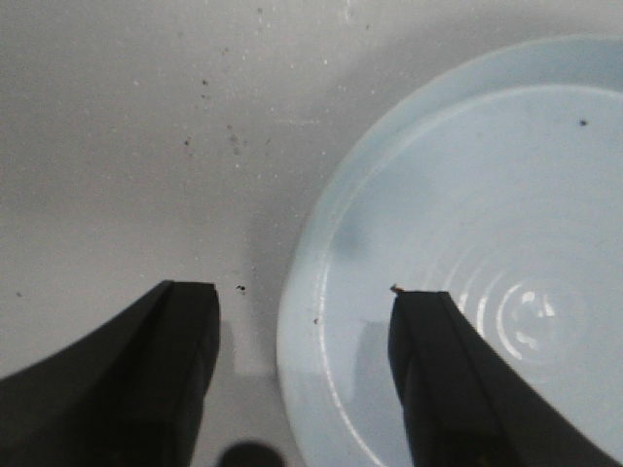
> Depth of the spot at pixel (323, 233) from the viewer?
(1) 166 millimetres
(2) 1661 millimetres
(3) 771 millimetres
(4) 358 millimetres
1
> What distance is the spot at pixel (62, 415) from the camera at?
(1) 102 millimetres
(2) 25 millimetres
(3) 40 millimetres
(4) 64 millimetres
4
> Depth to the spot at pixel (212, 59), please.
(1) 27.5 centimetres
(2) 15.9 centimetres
2
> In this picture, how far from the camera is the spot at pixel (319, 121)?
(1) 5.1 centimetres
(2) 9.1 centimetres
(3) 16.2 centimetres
3
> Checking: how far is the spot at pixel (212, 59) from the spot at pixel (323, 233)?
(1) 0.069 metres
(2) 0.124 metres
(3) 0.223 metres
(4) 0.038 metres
1
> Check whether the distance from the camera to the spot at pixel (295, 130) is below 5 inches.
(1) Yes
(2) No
2
